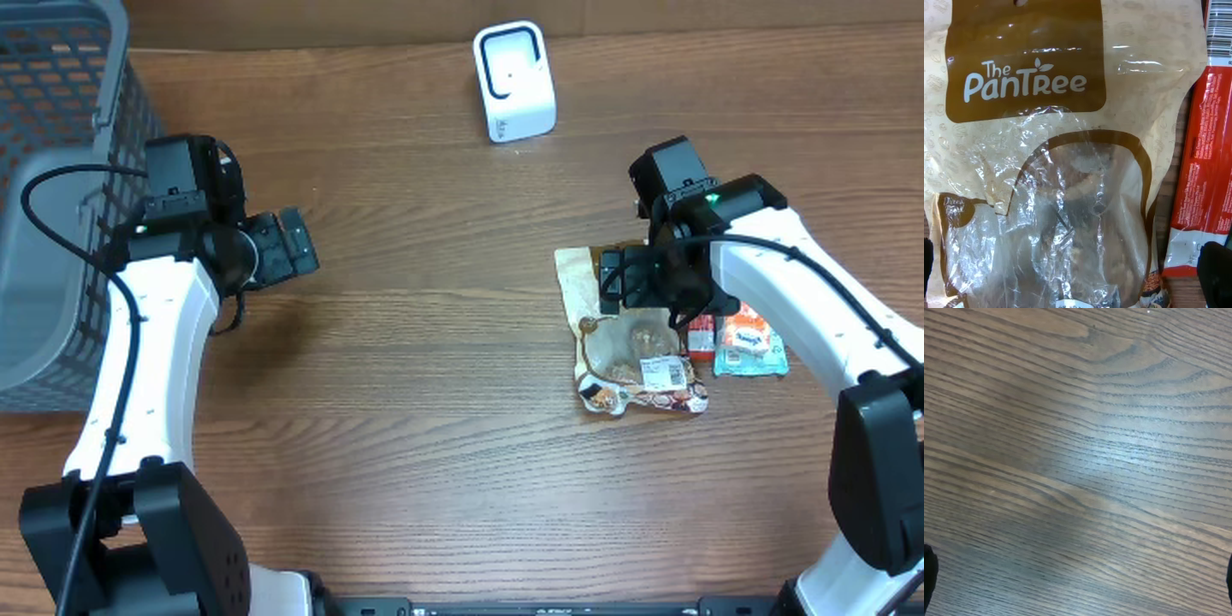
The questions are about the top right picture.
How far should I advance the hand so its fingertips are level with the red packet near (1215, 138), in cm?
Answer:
about 4.9 cm
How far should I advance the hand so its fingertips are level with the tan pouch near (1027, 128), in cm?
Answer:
about 4.0 cm
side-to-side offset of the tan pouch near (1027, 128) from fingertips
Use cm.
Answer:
left by 1.7 cm
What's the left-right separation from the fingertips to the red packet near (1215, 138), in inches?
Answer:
right by 2.7 in
